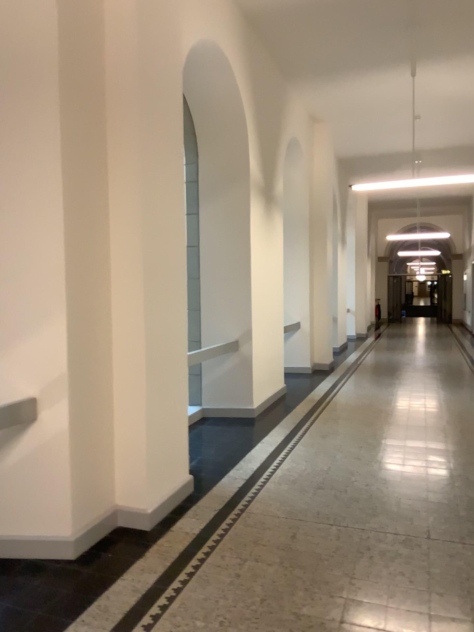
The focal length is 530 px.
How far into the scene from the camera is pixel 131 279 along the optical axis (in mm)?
3398

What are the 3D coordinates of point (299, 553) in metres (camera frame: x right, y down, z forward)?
(0.36, 1.41, 3.10)

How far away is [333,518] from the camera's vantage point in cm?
355

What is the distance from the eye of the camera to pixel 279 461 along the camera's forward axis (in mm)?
4695

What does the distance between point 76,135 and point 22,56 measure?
0.50m

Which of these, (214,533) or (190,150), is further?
(190,150)

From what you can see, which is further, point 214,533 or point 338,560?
point 214,533

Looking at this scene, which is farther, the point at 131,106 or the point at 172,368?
the point at 172,368

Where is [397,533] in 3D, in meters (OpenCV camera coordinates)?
(1.01, 1.39, 3.33)

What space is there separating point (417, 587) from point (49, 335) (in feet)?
8.01

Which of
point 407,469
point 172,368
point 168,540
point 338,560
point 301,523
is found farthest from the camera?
point 407,469

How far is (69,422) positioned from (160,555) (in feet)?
3.12

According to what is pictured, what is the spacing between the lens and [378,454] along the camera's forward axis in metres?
4.84

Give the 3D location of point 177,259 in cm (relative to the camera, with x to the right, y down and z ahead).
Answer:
(-44, -40, 379)

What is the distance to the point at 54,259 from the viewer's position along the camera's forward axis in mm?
3049

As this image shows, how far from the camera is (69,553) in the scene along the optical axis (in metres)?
3.09

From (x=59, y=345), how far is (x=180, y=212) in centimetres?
139

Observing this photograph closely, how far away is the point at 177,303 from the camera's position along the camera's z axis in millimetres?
3824

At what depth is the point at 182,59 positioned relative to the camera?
3959 mm

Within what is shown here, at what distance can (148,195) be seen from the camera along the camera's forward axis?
3387 mm

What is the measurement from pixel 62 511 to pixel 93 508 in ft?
0.85

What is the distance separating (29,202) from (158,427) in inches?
64.6

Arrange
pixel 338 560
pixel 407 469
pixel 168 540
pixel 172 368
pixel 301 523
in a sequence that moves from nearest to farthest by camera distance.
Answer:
pixel 338 560 < pixel 168 540 < pixel 301 523 < pixel 172 368 < pixel 407 469
